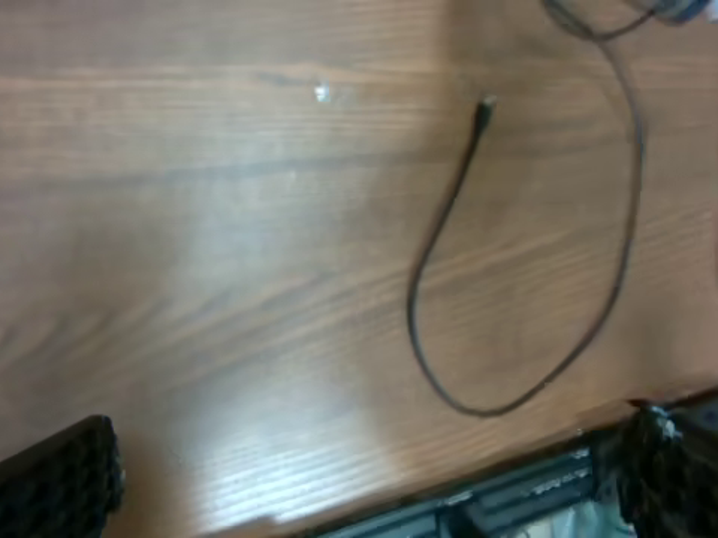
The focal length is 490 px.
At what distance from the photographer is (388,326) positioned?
0.406 meters

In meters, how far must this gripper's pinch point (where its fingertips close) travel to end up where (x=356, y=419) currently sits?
0.320

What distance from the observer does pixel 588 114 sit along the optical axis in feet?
1.522

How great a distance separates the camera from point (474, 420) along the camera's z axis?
0.443 m

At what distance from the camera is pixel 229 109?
13.74 inches

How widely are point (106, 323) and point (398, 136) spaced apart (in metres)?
0.260

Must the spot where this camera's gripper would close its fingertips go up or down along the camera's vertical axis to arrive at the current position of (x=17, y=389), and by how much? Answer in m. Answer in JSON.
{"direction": "down", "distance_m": 0.045}

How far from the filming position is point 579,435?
0.487 m

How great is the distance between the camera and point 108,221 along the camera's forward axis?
326mm

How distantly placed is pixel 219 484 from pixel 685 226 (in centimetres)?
52.6

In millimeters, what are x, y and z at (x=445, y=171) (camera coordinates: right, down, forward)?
(73, -83, 414)

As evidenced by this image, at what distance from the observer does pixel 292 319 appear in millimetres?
377

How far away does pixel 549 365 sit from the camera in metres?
0.469

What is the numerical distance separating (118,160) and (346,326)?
20.5 centimetres

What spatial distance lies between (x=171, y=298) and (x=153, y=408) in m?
0.081

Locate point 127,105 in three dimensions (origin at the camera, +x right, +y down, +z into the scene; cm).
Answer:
(-15.6, -11.1, 32.5)

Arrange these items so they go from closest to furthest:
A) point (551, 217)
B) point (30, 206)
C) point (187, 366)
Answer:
point (30, 206)
point (187, 366)
point (551, 217)

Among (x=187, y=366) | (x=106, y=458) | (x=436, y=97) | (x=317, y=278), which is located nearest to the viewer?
(x=106, y=458)

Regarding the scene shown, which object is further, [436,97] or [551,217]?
[551,217]

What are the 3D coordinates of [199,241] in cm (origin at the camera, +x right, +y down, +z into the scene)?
(-11.4, -2.0, 34.8)

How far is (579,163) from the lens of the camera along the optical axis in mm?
464

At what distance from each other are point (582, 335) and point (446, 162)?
8.86 inches

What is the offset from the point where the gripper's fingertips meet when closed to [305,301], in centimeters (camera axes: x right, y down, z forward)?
(-4.0, -0.9, 28.4)

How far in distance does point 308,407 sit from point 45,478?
1.071 ft

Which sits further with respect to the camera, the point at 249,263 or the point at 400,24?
the point at 400,24

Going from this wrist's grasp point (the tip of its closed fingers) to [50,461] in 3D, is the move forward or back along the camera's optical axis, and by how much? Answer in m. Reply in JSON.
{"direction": "back", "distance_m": 0.024}

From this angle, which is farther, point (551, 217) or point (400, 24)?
point (551, 217)
